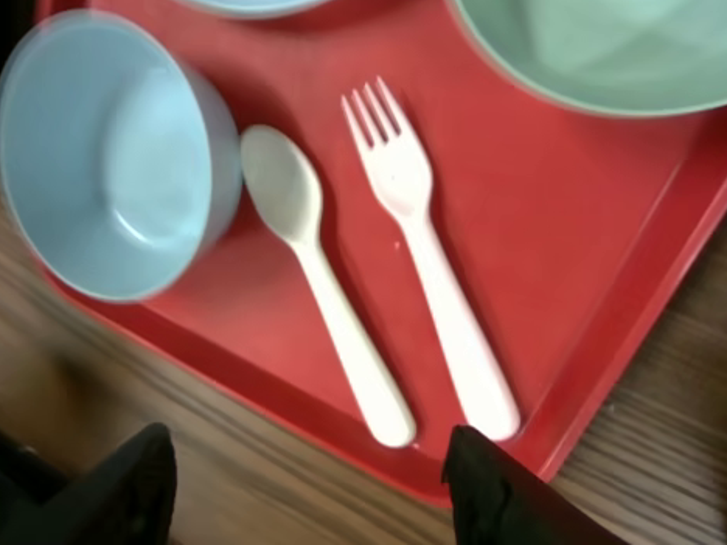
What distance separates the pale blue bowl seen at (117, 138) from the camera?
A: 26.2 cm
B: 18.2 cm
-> A
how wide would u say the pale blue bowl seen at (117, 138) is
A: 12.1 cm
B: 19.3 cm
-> A
